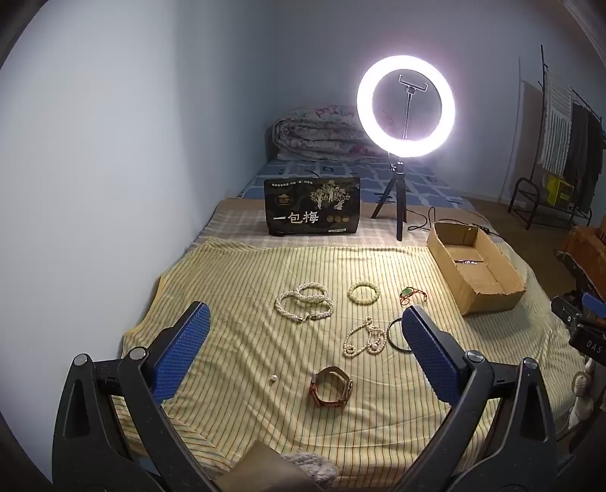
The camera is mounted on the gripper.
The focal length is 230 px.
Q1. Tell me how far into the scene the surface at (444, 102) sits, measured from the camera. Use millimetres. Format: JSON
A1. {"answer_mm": 429}

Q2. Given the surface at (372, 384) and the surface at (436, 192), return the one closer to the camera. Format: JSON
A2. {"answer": "surface at (372, 384)"}

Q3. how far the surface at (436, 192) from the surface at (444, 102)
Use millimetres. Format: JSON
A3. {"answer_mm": 619}

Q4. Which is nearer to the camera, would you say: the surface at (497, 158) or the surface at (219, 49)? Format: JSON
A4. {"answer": "surface at (219, 49)"}

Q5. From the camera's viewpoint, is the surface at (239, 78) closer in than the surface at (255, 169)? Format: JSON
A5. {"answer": true}

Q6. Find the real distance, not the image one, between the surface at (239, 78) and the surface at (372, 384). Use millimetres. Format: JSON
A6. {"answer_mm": 1044}

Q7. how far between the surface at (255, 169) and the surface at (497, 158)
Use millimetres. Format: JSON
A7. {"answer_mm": 2161}

